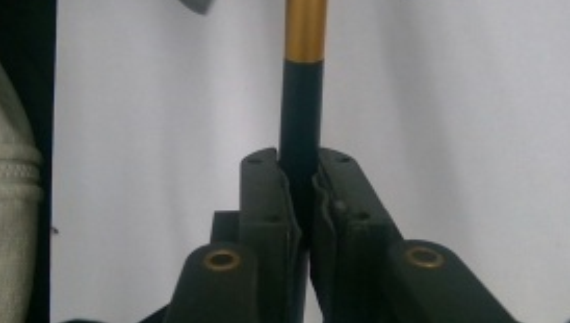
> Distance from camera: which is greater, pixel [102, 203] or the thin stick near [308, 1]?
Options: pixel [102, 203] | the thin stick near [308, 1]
pixel [102, 203]
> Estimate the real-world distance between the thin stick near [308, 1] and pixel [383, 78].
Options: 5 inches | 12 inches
5 inches
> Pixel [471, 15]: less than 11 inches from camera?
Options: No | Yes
Yes
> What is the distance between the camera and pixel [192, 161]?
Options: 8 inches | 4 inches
8 inches
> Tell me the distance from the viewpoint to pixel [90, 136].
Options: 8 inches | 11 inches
8 inches
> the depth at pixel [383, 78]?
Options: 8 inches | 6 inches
8 inches
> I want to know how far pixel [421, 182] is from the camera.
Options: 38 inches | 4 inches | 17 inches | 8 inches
8 inches
